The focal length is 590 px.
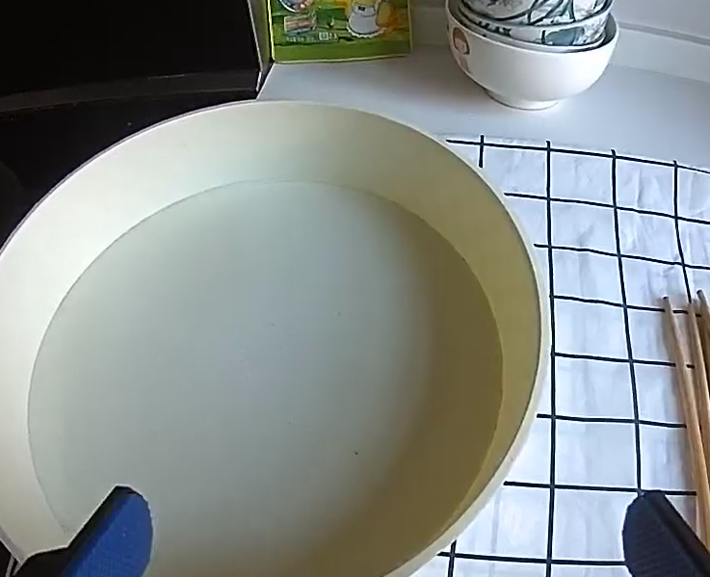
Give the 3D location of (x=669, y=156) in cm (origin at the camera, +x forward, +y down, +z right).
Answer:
(41.2, -10.8, 24.6)

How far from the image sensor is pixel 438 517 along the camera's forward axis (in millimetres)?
242

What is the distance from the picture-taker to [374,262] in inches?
12.97

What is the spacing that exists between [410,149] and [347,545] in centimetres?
20.8

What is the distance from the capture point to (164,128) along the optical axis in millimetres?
332

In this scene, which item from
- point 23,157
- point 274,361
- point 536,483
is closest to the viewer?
point 536,483

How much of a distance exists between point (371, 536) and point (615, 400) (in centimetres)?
15.2

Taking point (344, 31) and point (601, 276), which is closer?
point (601, 276)

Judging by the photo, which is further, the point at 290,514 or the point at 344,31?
the point at 344,31

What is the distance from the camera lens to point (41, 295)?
1.033 feet

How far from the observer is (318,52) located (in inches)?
19.56

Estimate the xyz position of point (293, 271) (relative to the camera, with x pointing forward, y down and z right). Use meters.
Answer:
(0.329, -0.010, -0.034)

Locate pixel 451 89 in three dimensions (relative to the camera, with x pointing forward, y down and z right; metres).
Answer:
(0.470, -0.168, 0.079)

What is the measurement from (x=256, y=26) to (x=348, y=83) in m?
0.093

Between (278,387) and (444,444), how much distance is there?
0.281ft

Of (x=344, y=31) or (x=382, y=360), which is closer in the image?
(x=382, y=360)

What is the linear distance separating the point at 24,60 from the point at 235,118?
1.033 feet

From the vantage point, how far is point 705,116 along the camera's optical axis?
443 millimetres

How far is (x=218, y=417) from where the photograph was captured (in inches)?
11.03

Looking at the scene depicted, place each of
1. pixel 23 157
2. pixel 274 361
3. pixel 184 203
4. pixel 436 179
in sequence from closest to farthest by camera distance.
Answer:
1. pixel 274 361
2. pixel 436 179
3. pixel 184 203
4. pixel 23 157

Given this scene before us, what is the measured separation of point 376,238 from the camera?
339 mm

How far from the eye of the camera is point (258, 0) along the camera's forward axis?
455mm

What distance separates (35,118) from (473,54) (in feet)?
1.362
